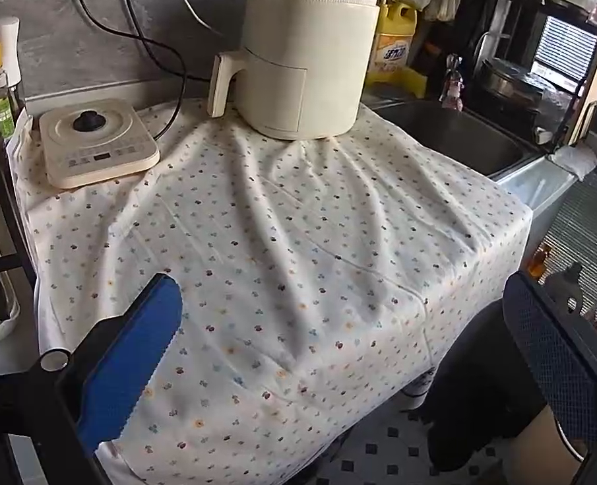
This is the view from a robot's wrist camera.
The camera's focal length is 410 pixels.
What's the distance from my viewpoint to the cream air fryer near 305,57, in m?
Depth: 0.565 meters.

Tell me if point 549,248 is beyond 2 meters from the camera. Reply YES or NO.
NO

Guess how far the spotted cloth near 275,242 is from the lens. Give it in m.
Its depth is about 0.474 meters.

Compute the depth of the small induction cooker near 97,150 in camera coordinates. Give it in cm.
About 52.5 centimeters from the camera.

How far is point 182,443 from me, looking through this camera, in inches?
I'd estimate 12.0 inches.

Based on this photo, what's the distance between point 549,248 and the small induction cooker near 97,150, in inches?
That's roughly 46.1 inches.

